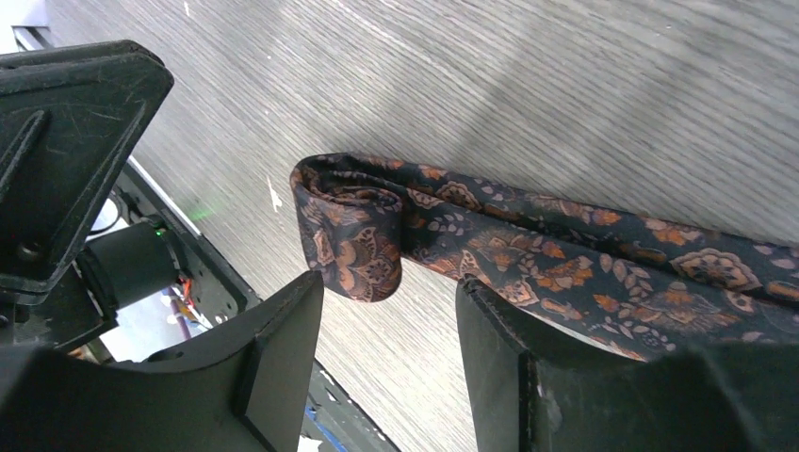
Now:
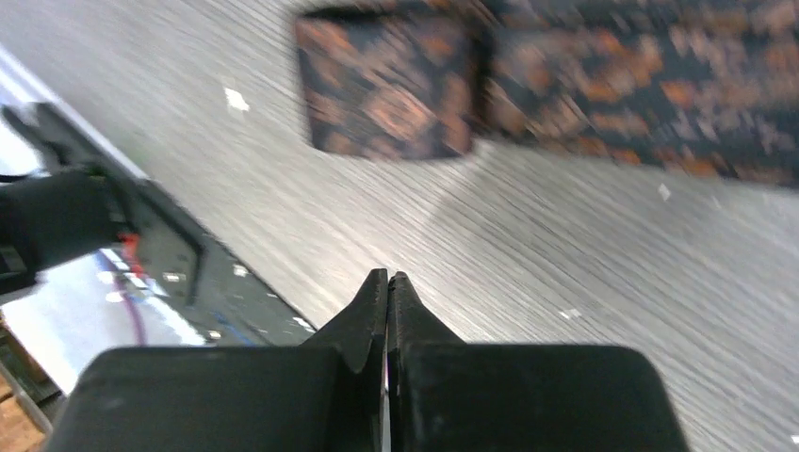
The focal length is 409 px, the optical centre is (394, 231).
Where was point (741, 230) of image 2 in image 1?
hidden
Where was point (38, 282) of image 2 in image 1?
[117, 325]
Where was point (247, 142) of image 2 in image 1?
[282, 230]
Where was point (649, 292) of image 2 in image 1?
hidden
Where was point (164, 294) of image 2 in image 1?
[212, 326]
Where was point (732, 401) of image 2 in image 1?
out of view
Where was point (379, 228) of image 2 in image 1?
[385, 321]
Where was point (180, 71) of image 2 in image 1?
[231, 164]
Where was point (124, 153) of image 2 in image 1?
[184, 212]
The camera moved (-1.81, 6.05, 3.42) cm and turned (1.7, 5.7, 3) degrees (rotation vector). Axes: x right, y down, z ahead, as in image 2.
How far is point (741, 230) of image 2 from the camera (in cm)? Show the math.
Same point in image 1: hidden, so can't triangulate
Depth ≈ 12.2 cm
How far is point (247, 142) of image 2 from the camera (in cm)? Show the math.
Same point in image 1: (282, 230)
Lens distortion: small
Without the rotation = (282, 230) rotated by (-1.7, -5.7, -3) degrees = (237, 249)
Disparity in y = 249 - 142 = 107 px
Pixels from centre = 249 - 231 = 18 px
Depth = (focal length × move down - pixels from centre × move ahead) / disparity = (409 × 6.05 - 18 × 3.42) / 107 = (2474.45 - 61.56) / 107 = 2412.89 / 107 = 22.6 cm
